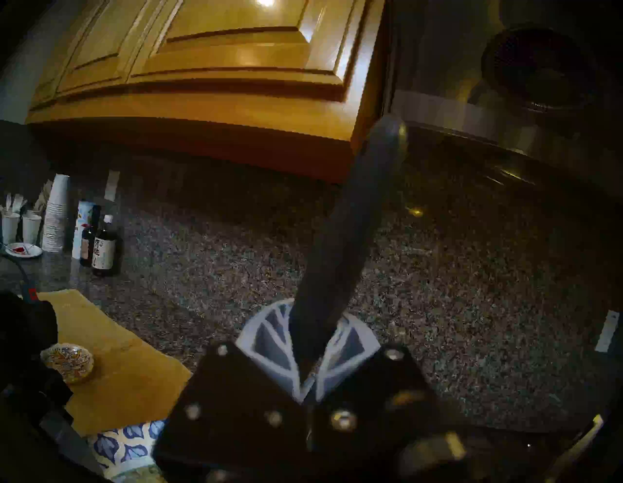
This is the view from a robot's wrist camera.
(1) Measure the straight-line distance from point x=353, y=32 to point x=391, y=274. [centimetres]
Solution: 45.0
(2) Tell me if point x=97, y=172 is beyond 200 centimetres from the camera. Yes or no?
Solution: no
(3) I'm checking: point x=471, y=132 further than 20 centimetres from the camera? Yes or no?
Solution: yes
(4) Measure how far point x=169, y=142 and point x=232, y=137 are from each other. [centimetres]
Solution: 30.9
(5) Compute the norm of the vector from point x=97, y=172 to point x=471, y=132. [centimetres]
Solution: 122.5
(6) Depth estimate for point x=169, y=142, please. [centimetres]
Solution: 57.8
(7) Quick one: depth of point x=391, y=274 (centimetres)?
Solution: 52.7
